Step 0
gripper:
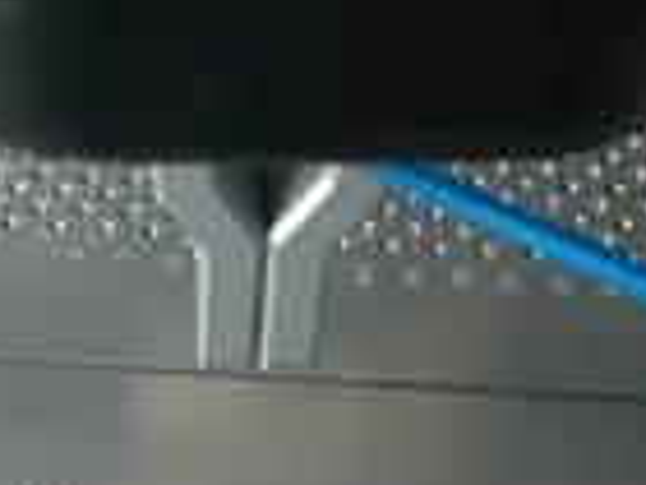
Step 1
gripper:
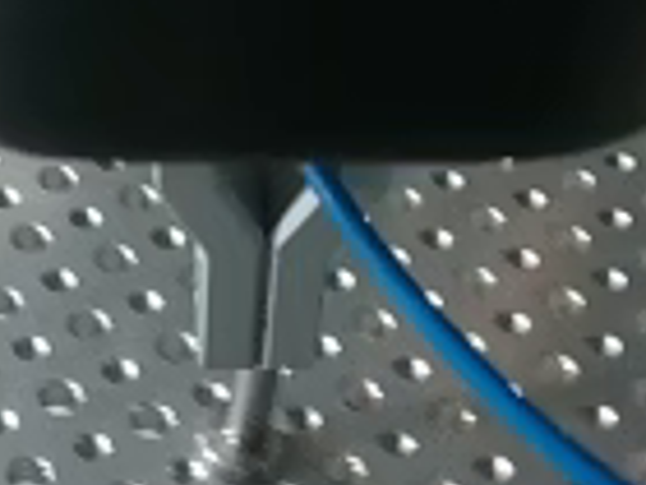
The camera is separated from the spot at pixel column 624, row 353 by 32 cm.
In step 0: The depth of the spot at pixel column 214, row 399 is 53 cm.
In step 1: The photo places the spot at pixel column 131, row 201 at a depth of 33 cm.
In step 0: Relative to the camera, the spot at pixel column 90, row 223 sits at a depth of 58 cm.
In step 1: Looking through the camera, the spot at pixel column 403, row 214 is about 34 cm away.
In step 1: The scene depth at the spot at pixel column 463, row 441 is 30 cm.
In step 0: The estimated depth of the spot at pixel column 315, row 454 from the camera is 52 cm.
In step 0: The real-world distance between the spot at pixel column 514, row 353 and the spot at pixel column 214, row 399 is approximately 12 cm.
